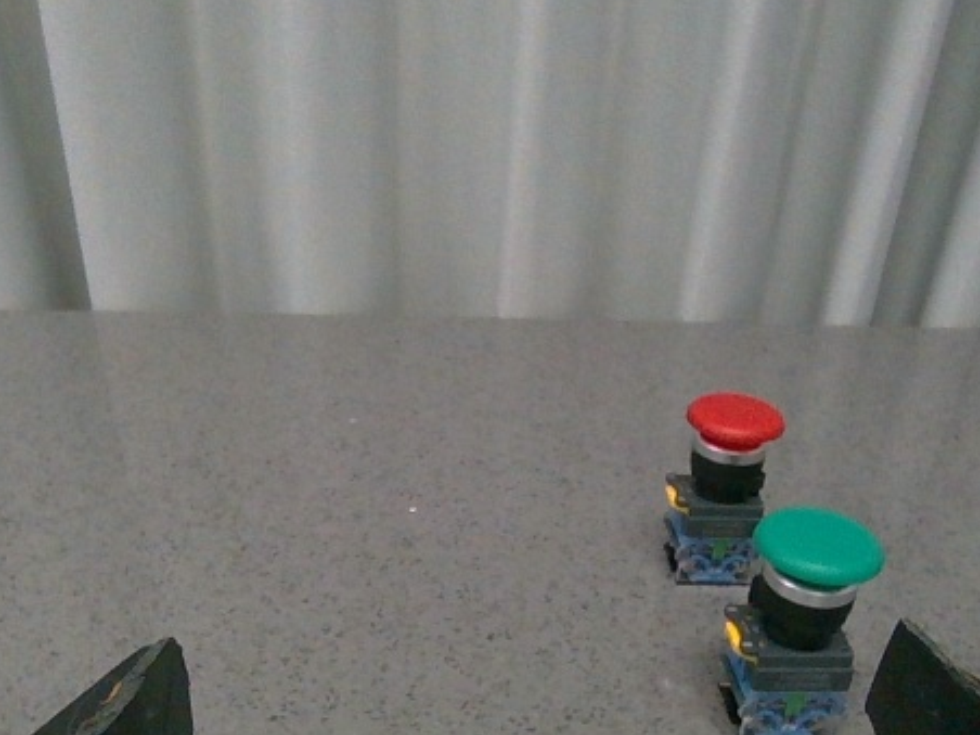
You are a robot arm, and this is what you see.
Query: If the green button seen at (818, 547) is the target, which direction of camera turn would correct the aim, right or left?
Result: right
Query: Does a band rising from the image's bottom edge touch the green button seen at (818, 547) before it touches the red button seen at (731, 421)?
Result: yes
Query: Imagine wiping the image blank with a sideways stroke beginning at the right border. Does the green button seen at (818, 547) vanish ahead of the centre point?
Result: yes
